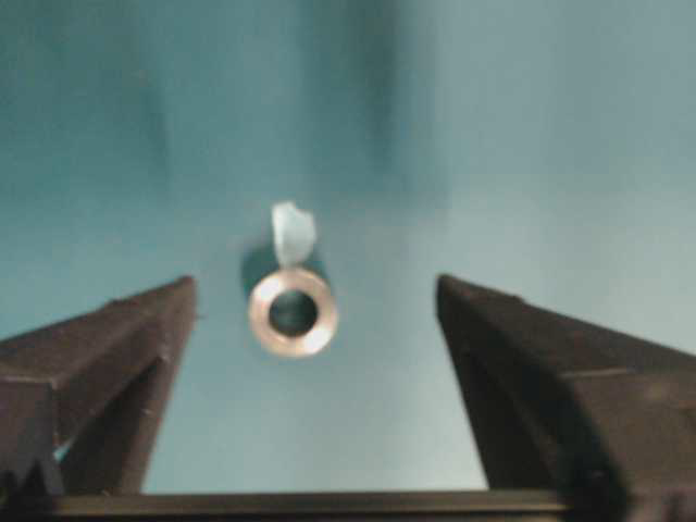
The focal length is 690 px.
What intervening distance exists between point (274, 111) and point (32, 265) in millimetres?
78

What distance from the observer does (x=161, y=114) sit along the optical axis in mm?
179

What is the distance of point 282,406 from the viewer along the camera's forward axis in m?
0.200

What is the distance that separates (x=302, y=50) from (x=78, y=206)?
0.072 meters

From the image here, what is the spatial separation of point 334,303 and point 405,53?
6.8cm

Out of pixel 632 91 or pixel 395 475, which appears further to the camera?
pixel 395 475

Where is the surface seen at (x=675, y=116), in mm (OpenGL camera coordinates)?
(90, 37, -181)

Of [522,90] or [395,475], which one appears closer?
[522,90]

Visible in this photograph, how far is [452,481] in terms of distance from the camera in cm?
20.6

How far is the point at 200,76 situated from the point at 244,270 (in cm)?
5.2

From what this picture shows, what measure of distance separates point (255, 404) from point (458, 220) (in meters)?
0.078

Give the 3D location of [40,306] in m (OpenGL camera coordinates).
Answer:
(-0.081, -0.014, -0.190)

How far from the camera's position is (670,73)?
0.179 meters

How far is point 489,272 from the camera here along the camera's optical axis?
19.0 centimetres

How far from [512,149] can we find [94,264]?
117 millimetres

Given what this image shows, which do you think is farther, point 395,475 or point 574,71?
point 395,475

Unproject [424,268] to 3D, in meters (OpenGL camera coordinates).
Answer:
(0.025, -0.003, -0.190)

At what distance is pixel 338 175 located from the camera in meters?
0.184

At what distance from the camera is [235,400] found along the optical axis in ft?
0.652

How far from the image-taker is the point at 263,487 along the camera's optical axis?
206 mm

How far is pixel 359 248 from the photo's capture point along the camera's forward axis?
0.618 ft
